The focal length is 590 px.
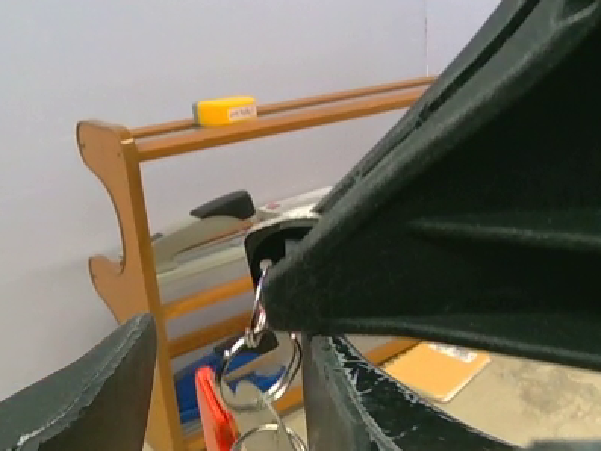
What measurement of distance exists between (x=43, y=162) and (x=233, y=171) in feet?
0.728

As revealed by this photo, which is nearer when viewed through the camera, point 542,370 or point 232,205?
point 232,205

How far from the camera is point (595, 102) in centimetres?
9.6

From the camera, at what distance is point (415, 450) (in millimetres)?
73

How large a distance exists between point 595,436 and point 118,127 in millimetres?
489

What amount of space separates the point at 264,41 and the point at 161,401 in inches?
17.20

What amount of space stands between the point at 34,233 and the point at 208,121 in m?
0.227

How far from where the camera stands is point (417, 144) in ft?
0.336

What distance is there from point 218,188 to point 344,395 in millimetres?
619

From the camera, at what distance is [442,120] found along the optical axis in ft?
0.331

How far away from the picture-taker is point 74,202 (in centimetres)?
60.8

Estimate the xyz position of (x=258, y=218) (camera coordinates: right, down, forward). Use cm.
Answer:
(-4.5, -0.7, 61.8)

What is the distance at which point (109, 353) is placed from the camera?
111 mm

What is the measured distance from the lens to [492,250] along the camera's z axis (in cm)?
10.9

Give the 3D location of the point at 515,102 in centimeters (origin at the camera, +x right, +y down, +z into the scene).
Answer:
(3.3, -1.9, 9.2)

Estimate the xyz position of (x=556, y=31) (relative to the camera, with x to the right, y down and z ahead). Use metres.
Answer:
(0.036, -0.028, 0.086)

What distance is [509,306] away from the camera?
114 millimetres

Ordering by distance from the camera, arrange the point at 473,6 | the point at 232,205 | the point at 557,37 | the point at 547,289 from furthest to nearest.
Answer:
the point at 473,6, the point at 232,205, the point at 547,289, the point at 557,37

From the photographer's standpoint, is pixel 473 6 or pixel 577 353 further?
pixel 473 6

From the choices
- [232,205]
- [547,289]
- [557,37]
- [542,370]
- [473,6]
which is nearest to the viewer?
[557,37]

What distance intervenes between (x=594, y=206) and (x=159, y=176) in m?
0.591

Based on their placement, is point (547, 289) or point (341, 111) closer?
point (547, 289)

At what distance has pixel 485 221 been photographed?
106 mm
